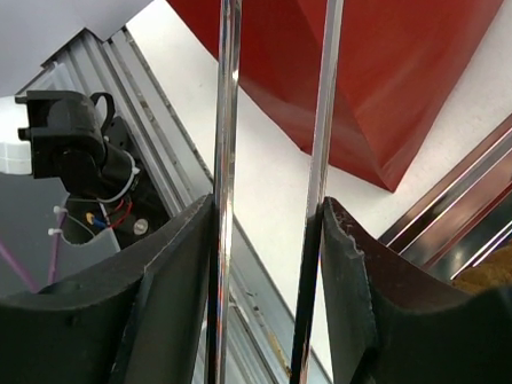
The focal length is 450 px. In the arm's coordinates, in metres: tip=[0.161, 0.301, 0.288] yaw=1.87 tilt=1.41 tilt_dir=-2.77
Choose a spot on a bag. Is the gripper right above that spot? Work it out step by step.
Bag: pixel (424, 4)
Where the gripper would land: (405, 328)
Offset right in the image ≈ 0.062 m
Offset up in the image ≈ 0.164 m
Image right, in the arm's axes = (cos(yaw), sin(yaw)) = (cos(1.87), sin(1.87)) = (-0.295, 0.956)
Image up, in the arm's axes = (-sin(yaw), cos(yaw)) = (-0.956, -0.295)
Move = offset right × image right + offset up × image up = 0.062 × (-0.295, 0.956) + 0.164 × (-0.956, -0.295) = (-0.175, 0.011) m
New position = tip + move = (0.161, 0.301) + (-0.175, 0.011) = (-0.014, 0.312) m
Length of the move = √((-0.175)² + 0.011²) = 0.175 m
Lined up (within 0.02 m)? 0.175 ≥ 0.02, so no
